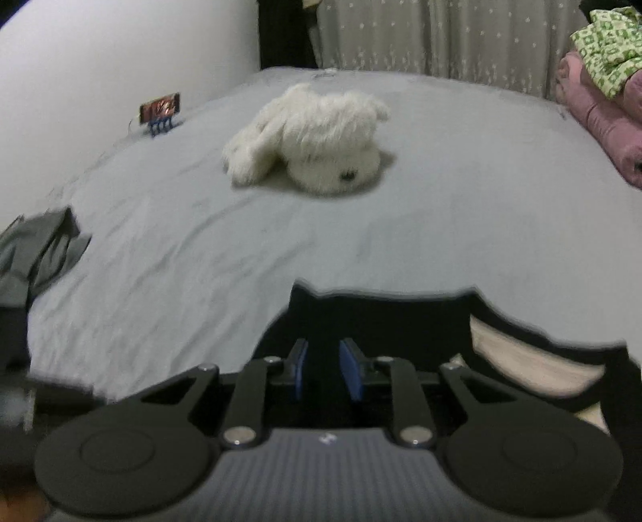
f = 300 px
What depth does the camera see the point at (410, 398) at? 0.069 m
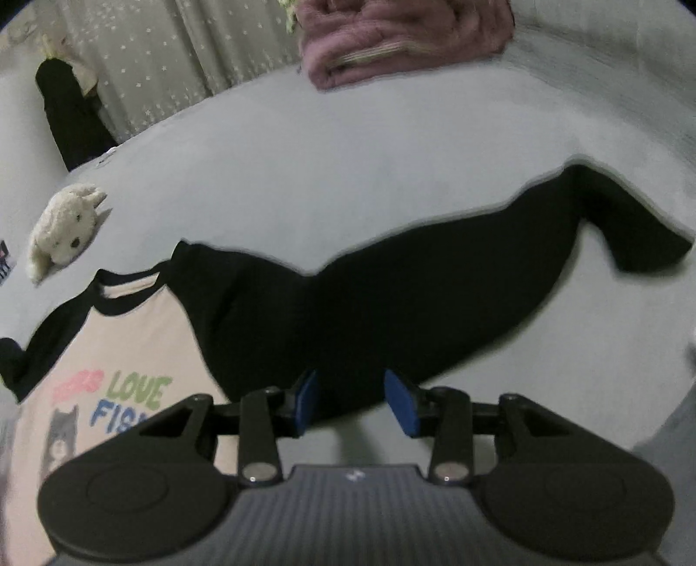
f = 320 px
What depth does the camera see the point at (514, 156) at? 0.282 m
